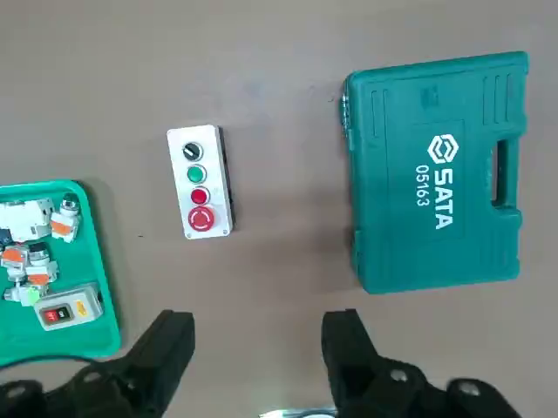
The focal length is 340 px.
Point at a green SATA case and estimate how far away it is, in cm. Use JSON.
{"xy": [437, 219], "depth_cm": 51.4}
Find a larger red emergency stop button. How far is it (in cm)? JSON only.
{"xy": [200, 217], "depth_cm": 49.8}
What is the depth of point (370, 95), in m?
0.474
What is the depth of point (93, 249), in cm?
57.9
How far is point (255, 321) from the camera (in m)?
0.637
